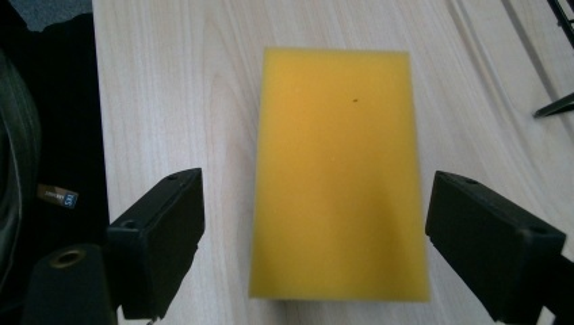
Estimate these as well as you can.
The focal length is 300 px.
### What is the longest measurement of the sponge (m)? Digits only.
0.107

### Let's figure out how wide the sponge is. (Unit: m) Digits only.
0.068

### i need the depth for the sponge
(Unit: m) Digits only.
0.114

